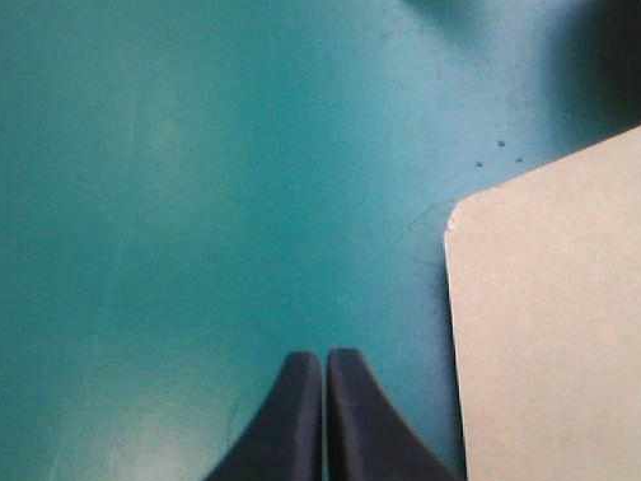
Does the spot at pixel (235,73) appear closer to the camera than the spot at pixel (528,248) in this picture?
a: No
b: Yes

a

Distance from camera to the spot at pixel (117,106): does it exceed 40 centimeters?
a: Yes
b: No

b

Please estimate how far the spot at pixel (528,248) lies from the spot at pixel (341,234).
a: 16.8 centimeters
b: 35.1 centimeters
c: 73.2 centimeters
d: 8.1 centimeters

d

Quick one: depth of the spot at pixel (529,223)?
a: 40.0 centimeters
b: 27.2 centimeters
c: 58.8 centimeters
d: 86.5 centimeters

b

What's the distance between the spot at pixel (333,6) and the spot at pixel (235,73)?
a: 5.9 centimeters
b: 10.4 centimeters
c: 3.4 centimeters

a

